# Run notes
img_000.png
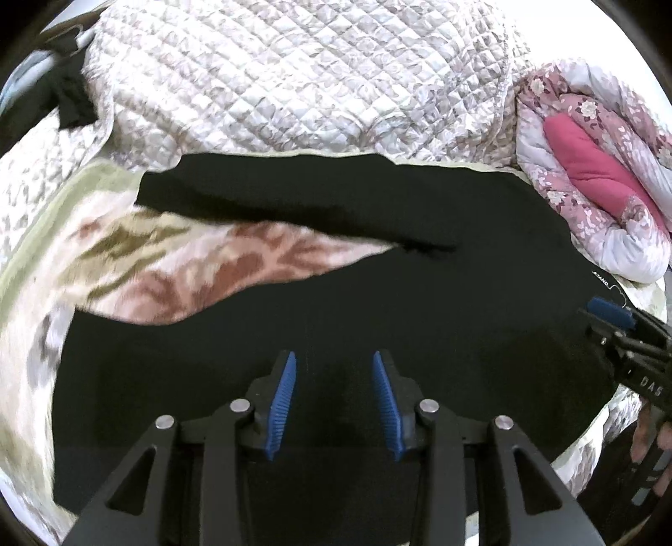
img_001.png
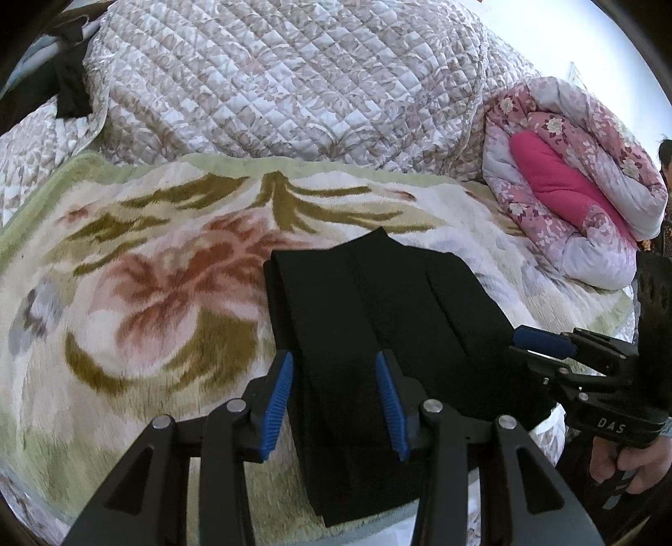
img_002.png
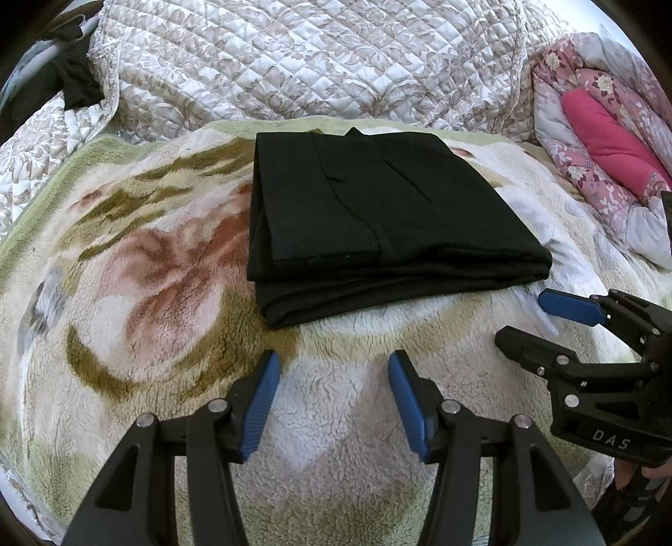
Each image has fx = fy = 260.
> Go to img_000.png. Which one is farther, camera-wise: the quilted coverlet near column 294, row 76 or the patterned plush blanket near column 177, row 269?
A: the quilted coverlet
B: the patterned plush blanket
A: the quilted coverlet
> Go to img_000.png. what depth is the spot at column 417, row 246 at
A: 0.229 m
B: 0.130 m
A: 0.229 m
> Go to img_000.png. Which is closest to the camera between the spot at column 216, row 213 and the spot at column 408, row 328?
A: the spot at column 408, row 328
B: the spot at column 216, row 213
A: the spot at column 408, row 328
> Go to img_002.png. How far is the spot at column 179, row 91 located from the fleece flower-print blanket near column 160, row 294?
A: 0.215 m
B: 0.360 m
B: 0.360 m
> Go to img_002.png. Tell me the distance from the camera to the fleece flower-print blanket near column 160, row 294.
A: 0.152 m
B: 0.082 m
A: 0.152 m
